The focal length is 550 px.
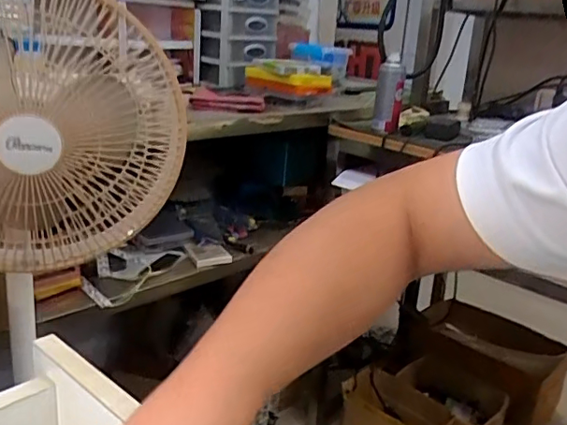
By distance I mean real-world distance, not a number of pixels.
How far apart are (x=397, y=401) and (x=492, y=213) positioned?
103.2cm

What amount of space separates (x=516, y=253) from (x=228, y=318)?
0.173 meters

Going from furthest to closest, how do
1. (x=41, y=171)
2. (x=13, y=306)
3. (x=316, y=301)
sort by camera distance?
(x=13, y=306)
(x=41, y=171)
(x=316, y=301)

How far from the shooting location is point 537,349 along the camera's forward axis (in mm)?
1423

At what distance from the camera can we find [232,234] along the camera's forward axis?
3.603 feet

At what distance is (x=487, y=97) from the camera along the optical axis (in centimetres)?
134.9

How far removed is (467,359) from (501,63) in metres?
0.742

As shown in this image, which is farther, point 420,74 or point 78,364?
point 420,74

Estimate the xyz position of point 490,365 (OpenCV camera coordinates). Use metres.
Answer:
(0.521, 0.385, 1.374)

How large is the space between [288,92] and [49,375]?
32.36 inches

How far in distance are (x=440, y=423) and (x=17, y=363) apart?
90.9cm

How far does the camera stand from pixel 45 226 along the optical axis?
0.599m

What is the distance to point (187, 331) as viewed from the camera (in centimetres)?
143.1

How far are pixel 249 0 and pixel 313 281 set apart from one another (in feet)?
3.264

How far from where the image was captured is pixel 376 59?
2.150 meters

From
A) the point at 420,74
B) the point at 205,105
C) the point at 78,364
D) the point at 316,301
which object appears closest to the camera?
the point at 316,301

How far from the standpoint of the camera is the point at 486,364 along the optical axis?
4.506 feet

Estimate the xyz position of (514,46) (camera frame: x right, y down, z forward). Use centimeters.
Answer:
(57.4, -41.3, 135.9)

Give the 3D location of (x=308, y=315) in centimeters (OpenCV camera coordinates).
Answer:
(1.4, 5.6, 30.0)

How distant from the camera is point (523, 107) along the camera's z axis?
1291 millimetres

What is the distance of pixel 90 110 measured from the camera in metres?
0.543

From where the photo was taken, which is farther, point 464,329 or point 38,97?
point 464,329

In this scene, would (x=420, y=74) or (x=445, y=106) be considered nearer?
(x=420, y=74)
